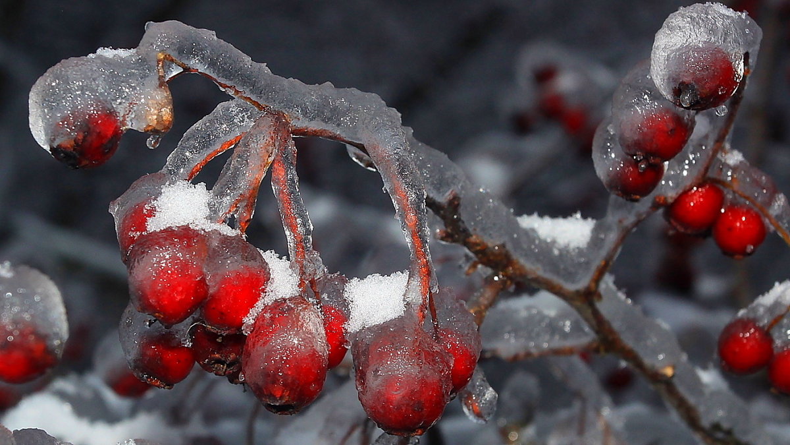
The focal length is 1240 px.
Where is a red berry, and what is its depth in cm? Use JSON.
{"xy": [286, 355], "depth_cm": 11.2}
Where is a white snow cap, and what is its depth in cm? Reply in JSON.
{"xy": [184, 209], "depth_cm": 11.7}
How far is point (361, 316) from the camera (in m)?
0.118
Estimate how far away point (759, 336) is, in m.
0.154
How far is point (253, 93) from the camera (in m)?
0.115
